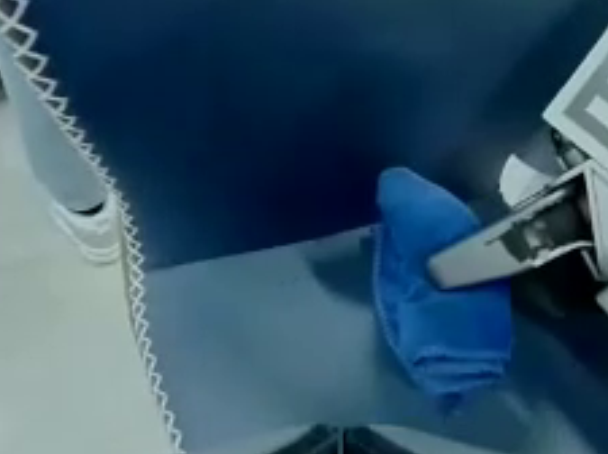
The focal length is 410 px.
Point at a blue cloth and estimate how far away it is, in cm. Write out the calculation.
Location: (449, 341)
Opposite edges: (386, 174), (479, 390)
Apparent size = sqrt((479 - 386)^2 + (390 - 174)^2) = 235 px
Physical size ≈ 15.8 cm
Distance = focal length * physical size / apparent size = 410 * 15.8 / 235 = 27.6 cm
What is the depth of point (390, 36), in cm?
22.4
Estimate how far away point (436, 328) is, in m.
0.26
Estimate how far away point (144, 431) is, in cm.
57.2
